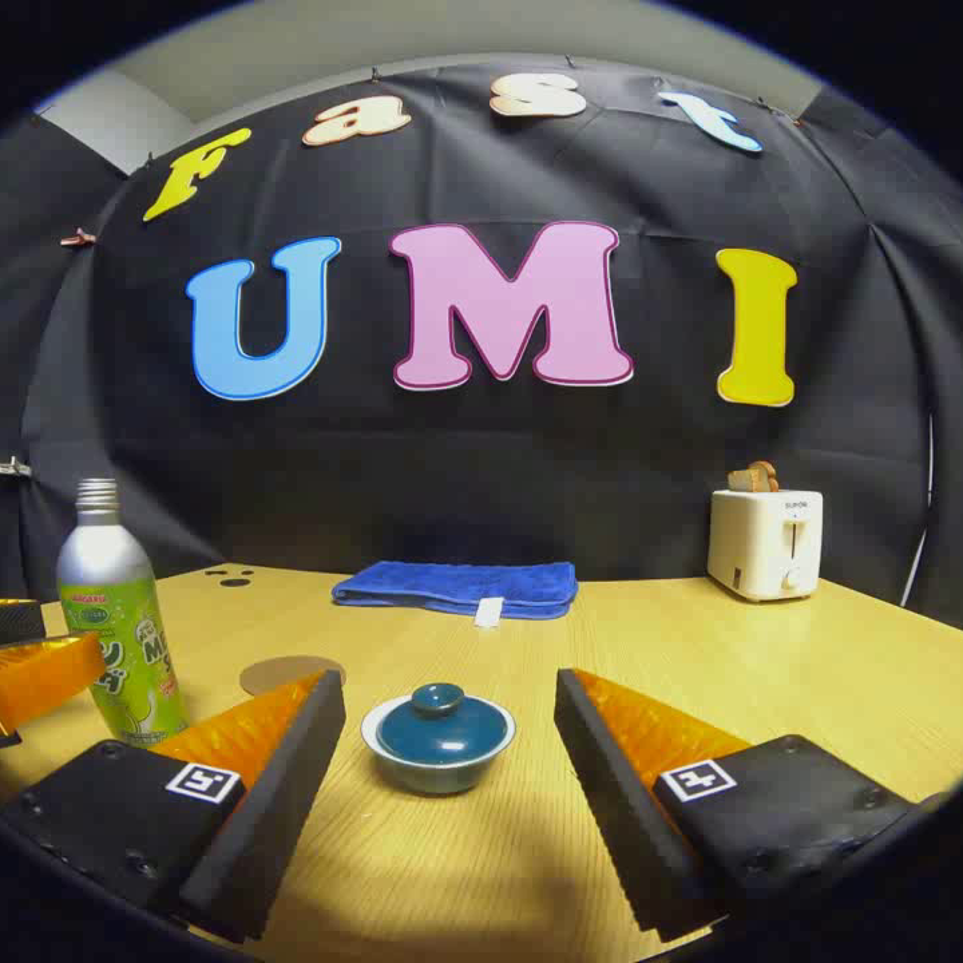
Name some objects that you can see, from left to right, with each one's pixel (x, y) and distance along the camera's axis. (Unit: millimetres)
- green aluminum bottle: [104, 577]; 167 mm
- blue letter U: [221, 367]; 683 mm
- brown round coaster: [265, 676]; 325 mm
- blue lidded bowl: [439, 738]; 176 mm
- blue towel: [543, 591]; 565 mm
- pink letter M: [563, 276]; 564 mm
- yellow letter I: [756, 375]; 537 mm
- white toaster: [763, 546]; 448 mm

